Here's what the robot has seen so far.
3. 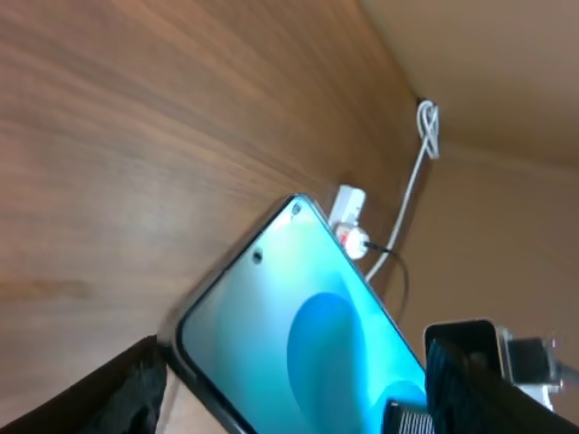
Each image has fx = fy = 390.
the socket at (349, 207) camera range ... 0.59 m
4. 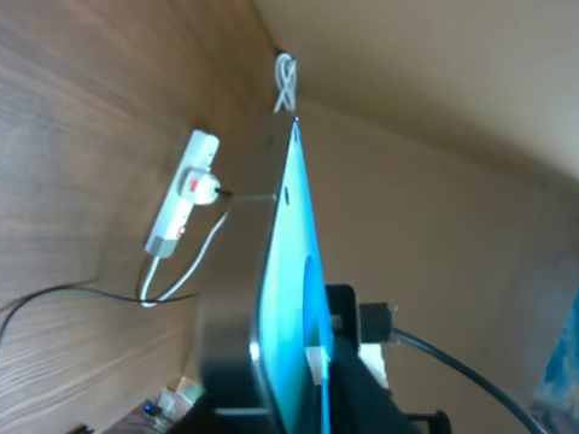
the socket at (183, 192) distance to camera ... 0.58 m
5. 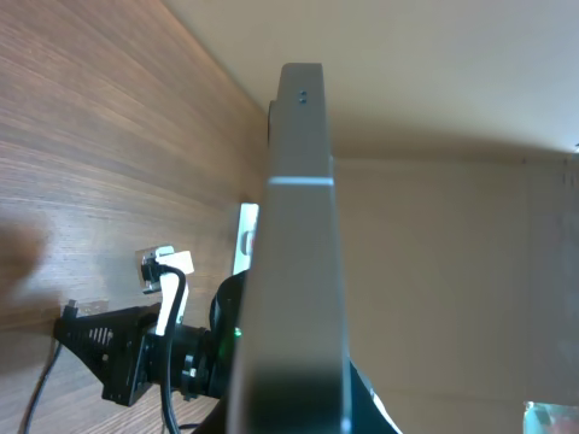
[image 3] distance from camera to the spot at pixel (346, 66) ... 0.51 m
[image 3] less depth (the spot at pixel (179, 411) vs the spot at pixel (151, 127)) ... the spot at pixel (151, 127)
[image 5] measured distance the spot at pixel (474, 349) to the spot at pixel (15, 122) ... 1.09 m
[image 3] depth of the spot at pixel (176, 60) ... 0.31 m
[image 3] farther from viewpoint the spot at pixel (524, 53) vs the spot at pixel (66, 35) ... the spot at pixel (524, 53)
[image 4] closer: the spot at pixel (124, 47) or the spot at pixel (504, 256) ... the spot at pixel (124, 47)
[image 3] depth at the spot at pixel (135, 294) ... 0.35 m
